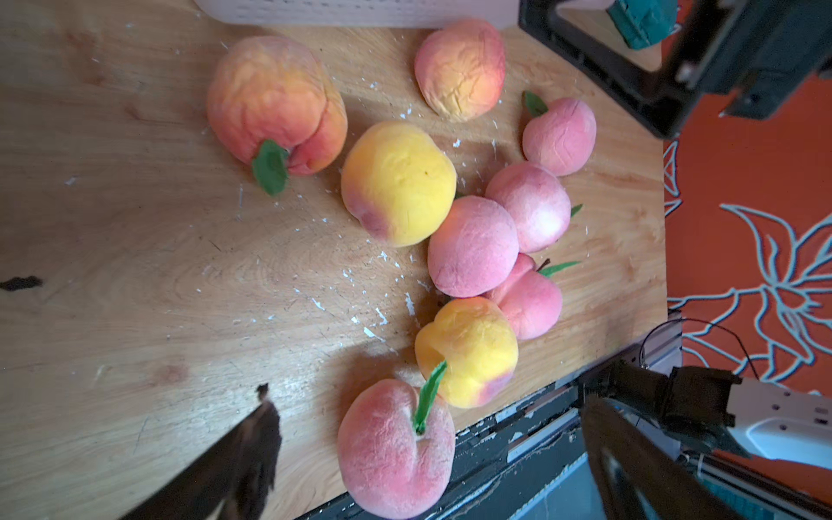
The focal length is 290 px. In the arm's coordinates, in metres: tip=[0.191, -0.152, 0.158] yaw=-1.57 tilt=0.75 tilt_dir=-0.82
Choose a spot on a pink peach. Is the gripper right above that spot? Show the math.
Pink peach: at (394, 464)
Where the gripper would land: (311, 328)
Error right in the picture ~ 0.031 m
Error up in the picture ~ -0.066 m
Picture right, in the arm's axes = (cos(yaw), sin(yaw)) = (cos(-1.57), sin(-1.57)) = (0.001, -1.000)
Picture up, in the arm's axes = (-sin(yaw), cos(yaw)) = (1.000, 0.001)
Move = error right * picture right + error up * picture up = 0.031 * (0.001, -1.000) + (-0.066) * (1.000, 0.001) = (-0.066, -0.031) m
Goal = tip + move = (0.191, -0.152) + (-0.066, -0.031) = (0.125, -0.183) m
Distance to move = sqrt((-0.066)**2 + (-0.031)**2) = 0.073 m
Lined up (within 0.02 m)? 0.073 >= 0.02, so no
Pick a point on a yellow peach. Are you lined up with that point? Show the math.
Yellow peach: at (400, 174)
Where the gripper would land: (311, 328)
Error right in the picture ~ 0.034 m
Error up in the picture ~ 0.095 m
Picture right, in the arm's axes = (cos(yaw), sin(yaw)) = (cos(-1.57), sin(-1.57)) = (0.001, -1.000)
Picture up, in the arm's axes = (-sin(yaw), cos(yaw)) = (1.000, 0.001)
Move = error right * picture right + error up * picture up = 0.034 * (0.001, -1.000) + 0.095 * (1.000, 0.001) = (0.095, -0.034) m
Goal = tip + move = (0.191, -0.152) + (0.095, -0.034) = (0.286, -0.186) m
Distance to move = sqrt(0.095**2 + (-0.034)**2) = 0.101 m
Lined up (within 0.02 m)? 0.101 >= 0.02, so no
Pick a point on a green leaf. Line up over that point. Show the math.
Green leaf: at (431, 387)
Where the gripper would land: (311, 328)
Error right in the picture ~ 0.066 m
Error up in the picture ~ -0.036 m
Picture right, in the arm's axes = (cos(yaw), sin(yaw)) = (cos(-1.57), sin(-1.57)) = (0.001, -1.000)
Picture up, in the arm's axes = (-sin(yaw), cos(yaw)) = (1.000, 0.001)
Move = error right * picture right + error up * picture up = 0.066 * (0.001, -1.000) + (-0.036) * (1.000, 0.001) = (-0.036, -0.066) m
Goal = tip + move = (0.191, -0.152) + (-0.036, -0.066) = (0.155, -0.218) m
Distance to move = sqrt((-0.036)**2 + (-0.066)**2) = 0.075 m
Already lined up (within 0.02 m)? 0.075 >= 0.02, so no
